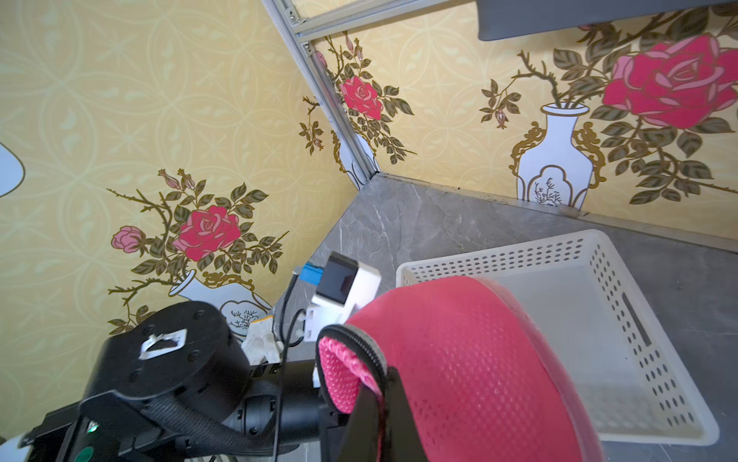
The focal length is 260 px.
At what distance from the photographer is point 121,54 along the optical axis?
0.419m

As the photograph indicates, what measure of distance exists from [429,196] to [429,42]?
0.333 meters

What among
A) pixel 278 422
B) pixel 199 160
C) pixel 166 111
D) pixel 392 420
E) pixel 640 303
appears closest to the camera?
pixel 392 420

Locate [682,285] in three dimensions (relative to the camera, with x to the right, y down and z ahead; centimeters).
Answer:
(46.9, 7.6, 39.7)

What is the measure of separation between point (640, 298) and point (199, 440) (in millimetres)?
498

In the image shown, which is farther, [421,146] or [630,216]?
[421,146]

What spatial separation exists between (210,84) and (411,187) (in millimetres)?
519

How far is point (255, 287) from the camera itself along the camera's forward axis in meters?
0.693

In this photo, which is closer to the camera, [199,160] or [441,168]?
[199,160]

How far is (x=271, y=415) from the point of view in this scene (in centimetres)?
19.3

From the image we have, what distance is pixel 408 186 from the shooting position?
76.1 cm

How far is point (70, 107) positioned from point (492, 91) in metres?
0.681

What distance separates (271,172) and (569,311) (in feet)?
2.230

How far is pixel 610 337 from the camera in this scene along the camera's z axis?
1.273ft

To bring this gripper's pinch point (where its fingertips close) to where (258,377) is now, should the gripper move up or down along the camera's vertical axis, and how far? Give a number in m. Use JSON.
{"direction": "down", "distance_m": 0.060}

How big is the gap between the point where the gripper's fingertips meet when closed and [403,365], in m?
0.024

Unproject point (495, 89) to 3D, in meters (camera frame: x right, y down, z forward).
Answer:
(0.211, -0.238, 0.462)

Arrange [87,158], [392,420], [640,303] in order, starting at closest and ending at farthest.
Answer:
[392,420] < [640,303] < [87,158]

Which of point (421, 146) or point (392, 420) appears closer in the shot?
point (392, 420)

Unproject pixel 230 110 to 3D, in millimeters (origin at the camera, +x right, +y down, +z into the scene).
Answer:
(-315, -244, 555)

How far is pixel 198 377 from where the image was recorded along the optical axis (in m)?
0.150

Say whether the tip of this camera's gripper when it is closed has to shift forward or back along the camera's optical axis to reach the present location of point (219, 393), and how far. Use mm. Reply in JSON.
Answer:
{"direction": "forward", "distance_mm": 76}

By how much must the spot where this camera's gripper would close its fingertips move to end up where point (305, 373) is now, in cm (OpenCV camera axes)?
(-5.9, 5.7, 11.8)

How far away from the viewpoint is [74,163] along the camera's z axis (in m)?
0.409

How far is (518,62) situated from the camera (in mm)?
411

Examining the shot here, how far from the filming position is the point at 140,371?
0.146m

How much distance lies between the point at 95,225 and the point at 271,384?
47.9cm
